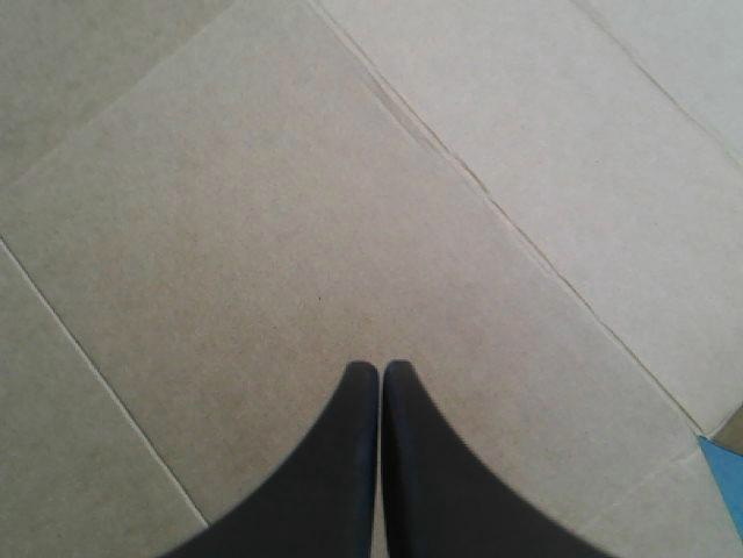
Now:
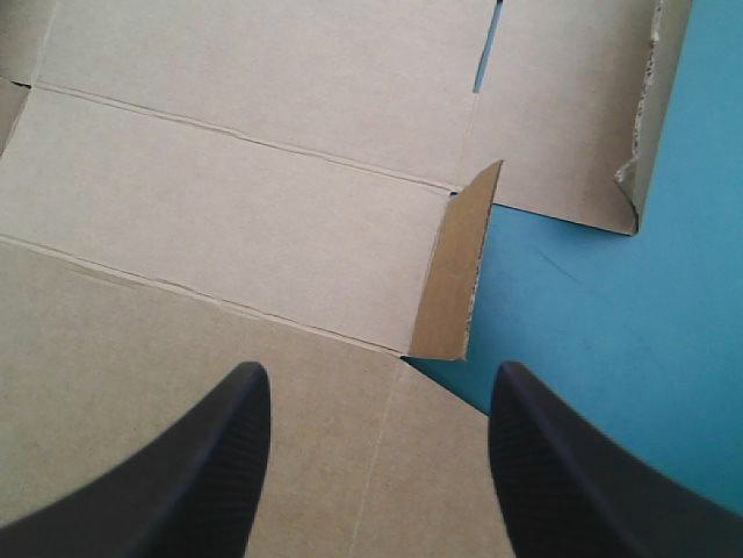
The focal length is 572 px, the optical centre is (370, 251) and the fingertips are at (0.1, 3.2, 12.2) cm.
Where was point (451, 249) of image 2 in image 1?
out of view
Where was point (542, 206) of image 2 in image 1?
out of view
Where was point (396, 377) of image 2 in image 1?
[676, 455]
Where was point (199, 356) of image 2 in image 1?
[449, 269]
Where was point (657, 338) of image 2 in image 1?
out of view
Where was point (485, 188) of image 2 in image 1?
out of view
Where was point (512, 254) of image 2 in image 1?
out of view
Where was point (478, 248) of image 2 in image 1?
out of view
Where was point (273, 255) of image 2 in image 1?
[605, 215]
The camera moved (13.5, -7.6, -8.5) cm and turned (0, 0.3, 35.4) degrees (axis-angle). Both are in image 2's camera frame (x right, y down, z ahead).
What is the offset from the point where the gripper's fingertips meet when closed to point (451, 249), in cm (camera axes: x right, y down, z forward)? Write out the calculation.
Same point in image 1: out of view, so can't triangulate
Depth ≈ 29.4 cm
Right of the camera = (x − centre x) × depth ÷ focal length = (451 − 370) × 29.4 ÷ 572 = 4.2 cm
Down from the camera = (y − centre y) × depth ÷ focal length = (249 − 251) × 29.4 ÷ 572 = -0.1 cm
Offset = (right, down, depth) − fingertips = (4.2, -0.1, 29.4) − (0.1, 3.2, 12.2) = (4.1, -3.3, 17.2) cm
Between the fingers? no
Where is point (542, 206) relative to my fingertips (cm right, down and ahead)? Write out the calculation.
Same point in image 1: out of view, so can't triangulate
Depth ≈ 32.6 cm
Right of the camera = (x − centre x) × depth ÷ focal length = (542 − 370) × 32.6 ÷ 572 = 9.8 cm
Down from the camera = (y − centre y) × depth ÷ focal length = (206 − 251) × 32.6 ÷ 572 = -2.6 cm
Offset = (right, down, depth) − fingertips = (9.8, -2.6, 32.6) − (0.1, 3.2, 12.2) = (9.7, -5.8, 20.4) cm
Between the fingers? no
